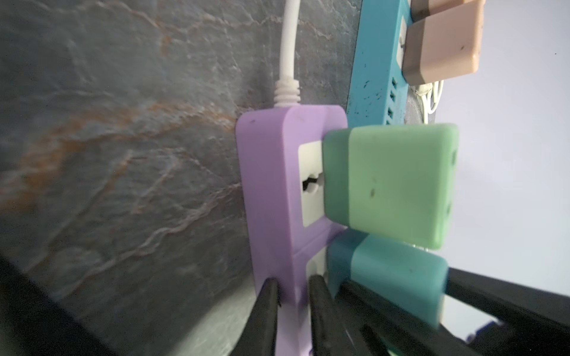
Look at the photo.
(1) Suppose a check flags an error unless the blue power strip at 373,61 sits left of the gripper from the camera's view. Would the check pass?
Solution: no
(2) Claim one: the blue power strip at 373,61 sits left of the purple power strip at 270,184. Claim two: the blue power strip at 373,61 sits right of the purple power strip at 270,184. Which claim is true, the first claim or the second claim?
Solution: the second claim
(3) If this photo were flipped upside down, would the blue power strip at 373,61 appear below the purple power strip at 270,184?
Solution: yes
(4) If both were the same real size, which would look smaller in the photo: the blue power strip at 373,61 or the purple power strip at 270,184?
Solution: the blue power strip
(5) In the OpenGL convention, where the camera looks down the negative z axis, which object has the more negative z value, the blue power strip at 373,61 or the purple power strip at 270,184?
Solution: the blue power strip
